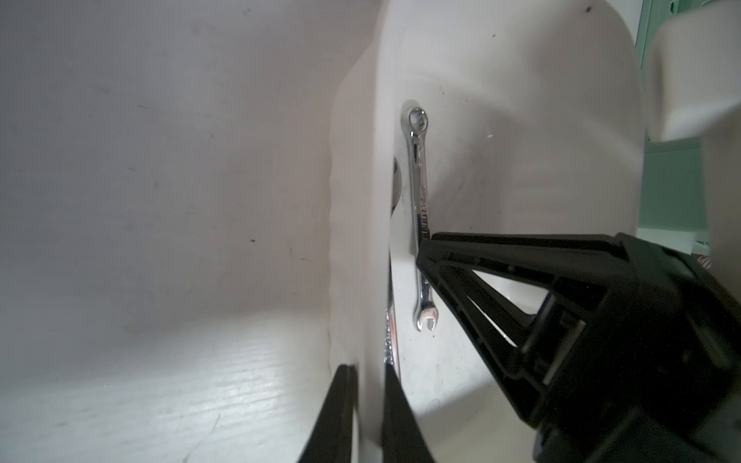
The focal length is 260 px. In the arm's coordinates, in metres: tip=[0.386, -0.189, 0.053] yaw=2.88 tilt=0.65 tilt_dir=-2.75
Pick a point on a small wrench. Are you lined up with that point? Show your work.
Small wrench: at (413, 116)
Spot straight below the gripper: (325, 327)
Gap right in the image: about 0.046 m
Gap up in the image: about 0.099 m
Image right, in the arm's axes = (cos(yaw), sin(yaw)) = (cos(2.88), sin(2.88)) = (-0.966, 0.259)
Image up, in the arm's axes = (-sin(yaw), cos(yaw)) = (-0.259, -0.966)
Move = gap right * image right + gap up * image up = 0.046 * (-0.966, 0.259) + 0.099 * (-0.259, -0.966) = (-0.070, -0.084) m
Goal = tip + move = (0.386, -0.189) + (-0.070, -0.084) = (0.316, -0.273) m
Distance to move = sqrt((-0.070)^2 + (-0.084)^2) = 0.109 m
Lined up (within 0.02 m)? 0.109 >= 0.02, so no
